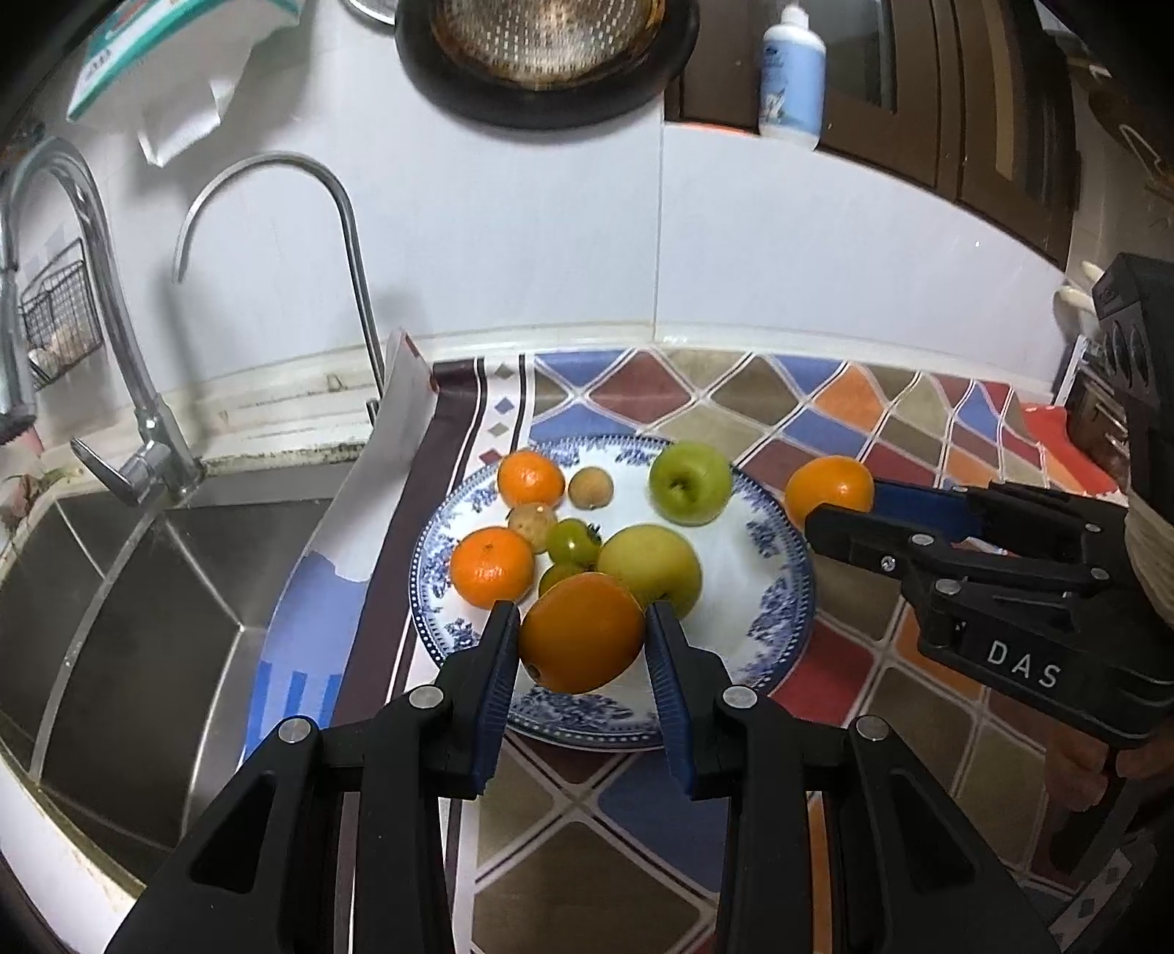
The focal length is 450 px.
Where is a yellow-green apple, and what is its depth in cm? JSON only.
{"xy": [650, 563], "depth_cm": 19.2}
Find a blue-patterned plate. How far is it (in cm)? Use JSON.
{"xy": [785, 587], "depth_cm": 21.7}
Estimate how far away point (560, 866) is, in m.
0.129
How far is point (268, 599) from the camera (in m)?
0.252
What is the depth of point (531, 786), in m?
0.155
